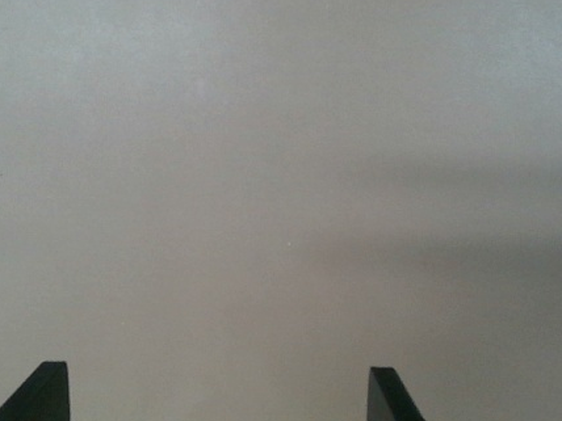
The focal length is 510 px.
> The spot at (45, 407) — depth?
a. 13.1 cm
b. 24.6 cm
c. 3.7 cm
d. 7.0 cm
a. 13.1 cm
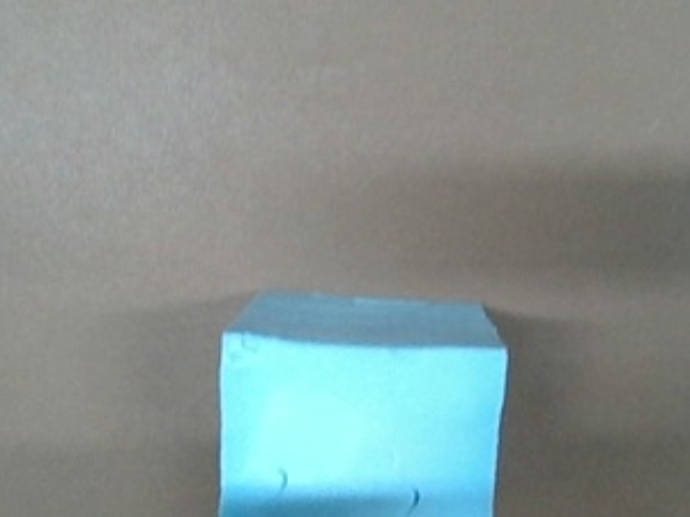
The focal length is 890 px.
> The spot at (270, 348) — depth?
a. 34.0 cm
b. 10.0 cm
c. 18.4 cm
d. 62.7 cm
c. 18.4 cm
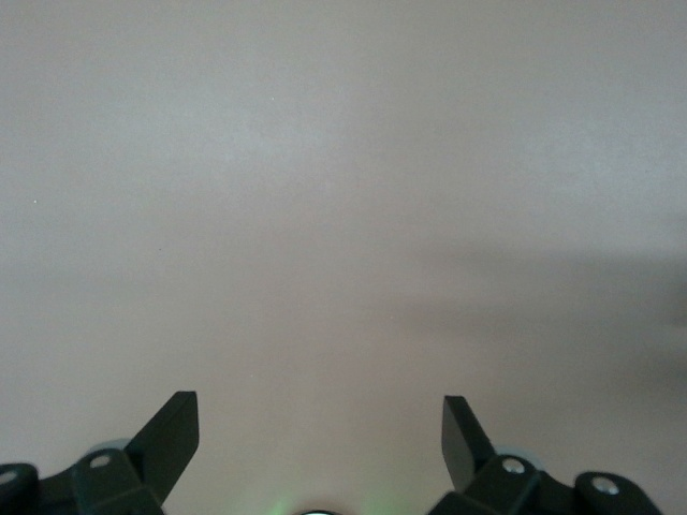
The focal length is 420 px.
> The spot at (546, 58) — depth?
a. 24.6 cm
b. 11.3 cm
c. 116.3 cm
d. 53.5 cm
d. 53.5 cm
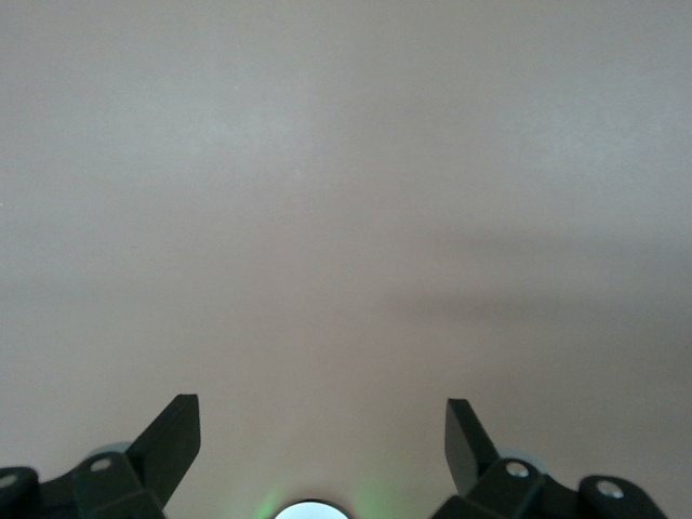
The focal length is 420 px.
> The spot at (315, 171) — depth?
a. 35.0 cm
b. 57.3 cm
b. 57.3 cm
